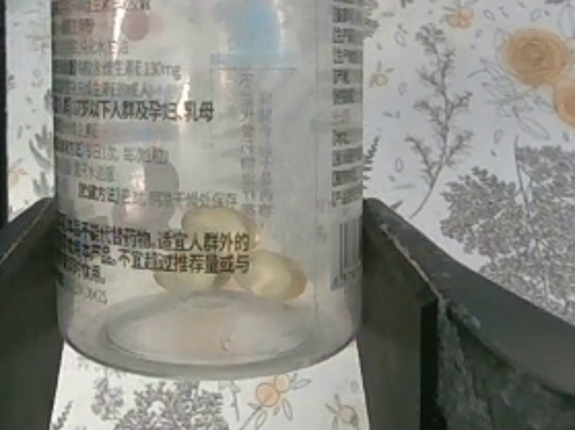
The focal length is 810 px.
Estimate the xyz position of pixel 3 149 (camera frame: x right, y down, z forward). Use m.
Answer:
(-0.184, -0.042, 0.508)

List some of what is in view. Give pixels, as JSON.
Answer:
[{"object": "clear bottle", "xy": [207, 29]}]

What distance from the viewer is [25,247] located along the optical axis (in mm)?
115

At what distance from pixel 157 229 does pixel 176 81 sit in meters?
0.02

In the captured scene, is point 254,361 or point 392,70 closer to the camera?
point 254,361

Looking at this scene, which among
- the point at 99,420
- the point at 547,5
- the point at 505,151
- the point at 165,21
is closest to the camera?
the point at 165,21

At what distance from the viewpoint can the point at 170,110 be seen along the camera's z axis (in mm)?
109

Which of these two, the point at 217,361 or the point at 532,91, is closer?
the point at 217,361

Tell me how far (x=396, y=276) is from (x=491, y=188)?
0.37 metres

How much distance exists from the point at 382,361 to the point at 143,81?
5.5 centimetres

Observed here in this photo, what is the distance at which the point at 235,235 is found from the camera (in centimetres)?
11.2

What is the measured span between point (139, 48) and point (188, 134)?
0.01 m

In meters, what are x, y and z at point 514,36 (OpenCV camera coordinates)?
(0.140, -0.111, 0.502)

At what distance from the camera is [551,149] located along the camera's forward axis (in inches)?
18.57

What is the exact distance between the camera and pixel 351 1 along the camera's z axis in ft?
0.39

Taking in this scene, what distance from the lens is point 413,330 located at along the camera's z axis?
10.4 cm

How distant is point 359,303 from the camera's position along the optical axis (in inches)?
5.24

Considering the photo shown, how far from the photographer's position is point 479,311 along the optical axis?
9.5cm
